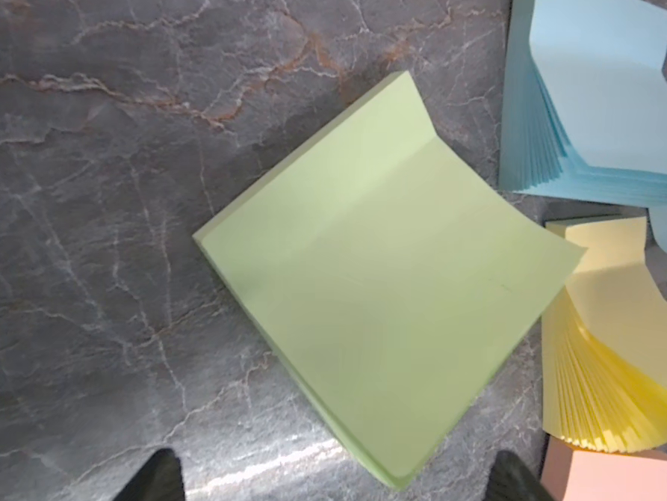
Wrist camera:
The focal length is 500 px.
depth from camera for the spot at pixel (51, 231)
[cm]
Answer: 11.5 cm.
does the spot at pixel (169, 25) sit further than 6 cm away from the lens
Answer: Yes.
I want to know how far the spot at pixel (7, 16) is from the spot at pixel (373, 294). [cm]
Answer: 10.3 cm.
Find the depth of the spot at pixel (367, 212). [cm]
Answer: 13.7 cm.
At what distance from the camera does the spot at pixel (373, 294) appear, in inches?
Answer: 4.9 in.
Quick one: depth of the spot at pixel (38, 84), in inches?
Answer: 4.3 in.
